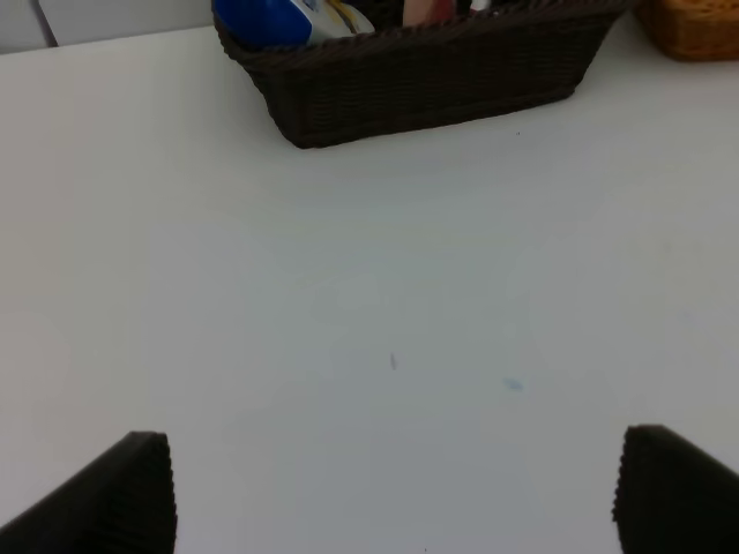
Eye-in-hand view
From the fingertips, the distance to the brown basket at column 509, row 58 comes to 42.7 cm.
